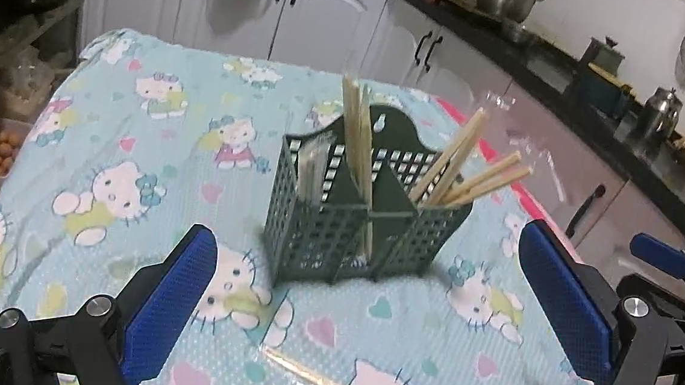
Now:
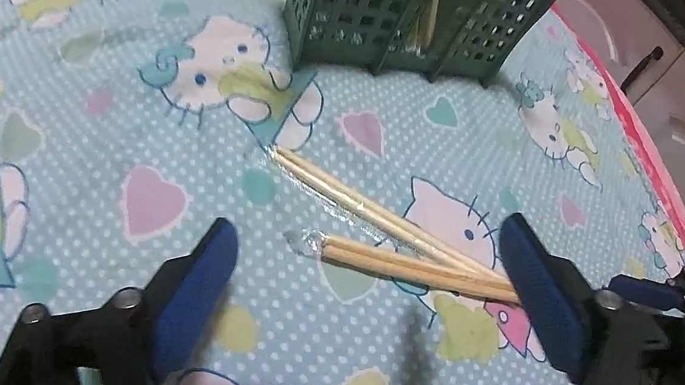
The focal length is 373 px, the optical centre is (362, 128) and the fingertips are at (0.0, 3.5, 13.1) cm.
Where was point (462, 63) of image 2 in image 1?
[399, 265]
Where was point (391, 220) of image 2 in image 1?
out of view
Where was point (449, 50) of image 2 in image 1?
[386, 262]
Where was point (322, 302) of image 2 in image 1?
out of view
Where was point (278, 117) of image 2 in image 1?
[264, 325]
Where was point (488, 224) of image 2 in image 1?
out of view
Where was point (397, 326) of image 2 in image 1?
out of view
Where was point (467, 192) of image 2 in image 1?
[395, 366]
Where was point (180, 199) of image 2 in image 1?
[207, 380]
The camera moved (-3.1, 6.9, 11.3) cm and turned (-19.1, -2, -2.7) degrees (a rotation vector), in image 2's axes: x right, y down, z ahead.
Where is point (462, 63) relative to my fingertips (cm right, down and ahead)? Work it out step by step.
Match in image 1: (399, 265)
Lens distortion: too large to triangulate
Estimated depth ≈ 28.6 cm
Right of the camera ≈ 7.9 cm
Down from the camera ≈ -5.2 cm
Offset = (right, down, depth) - fingertips = (7.9, -5.2, 28.6) - (0.0, 3.5, 13.1) = (7.9, -8.7, 15.5) cm
Is that point where the fingertips would close? no
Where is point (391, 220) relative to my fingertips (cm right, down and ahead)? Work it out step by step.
Match in image 1: out of view, so can't triangulate
Estimated depth ≈ 18.5 cm
Right of the camera = (x - centre x) × depth / focal length = (391 - 362) × 18.5 / 373 = 1.4 cm
Down from the camera = (y - centre y) × depth / focal length = (220 - 128) × 18.5 / 373 = 4.6 cm
Offset = (right, down, depth) - fingertips = (1.4, 4.6, 18.5) - (0.0, 3.5, 13.1) = (1.4, 1.1, 5.4) cm
Is that point where the fingertips would close? no
